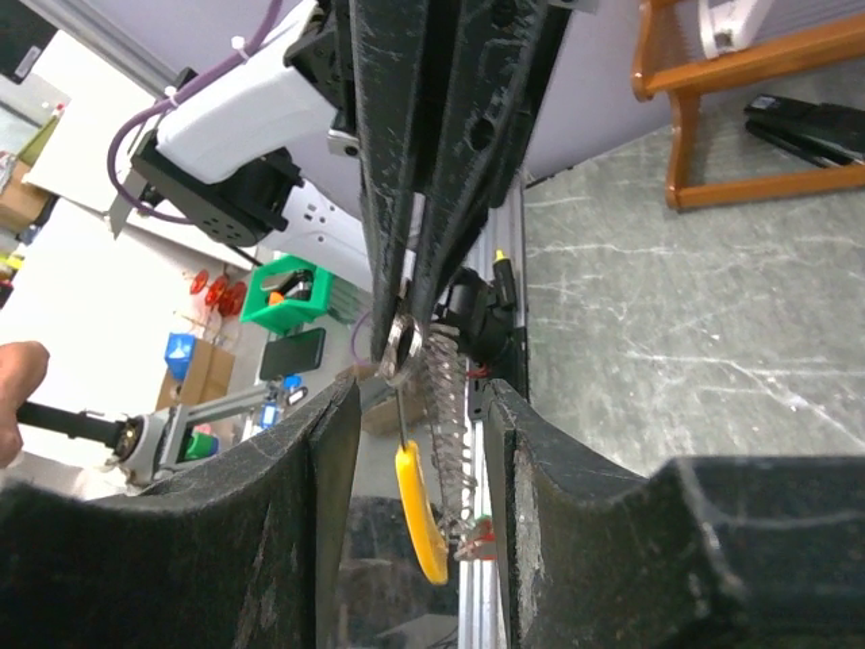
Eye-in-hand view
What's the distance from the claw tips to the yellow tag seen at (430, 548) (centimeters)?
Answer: 6.8 cm
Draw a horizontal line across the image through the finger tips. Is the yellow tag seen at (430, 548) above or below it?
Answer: below
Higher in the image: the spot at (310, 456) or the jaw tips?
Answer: the jaw tips
